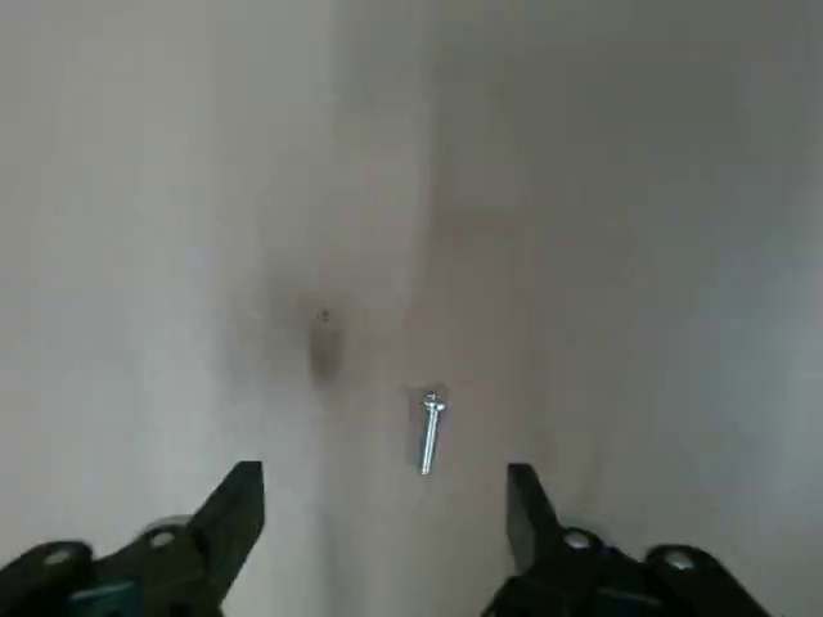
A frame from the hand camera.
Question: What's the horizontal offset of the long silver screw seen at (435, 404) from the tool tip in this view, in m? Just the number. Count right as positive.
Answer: 0.016

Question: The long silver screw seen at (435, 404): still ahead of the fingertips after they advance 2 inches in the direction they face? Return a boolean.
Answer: False

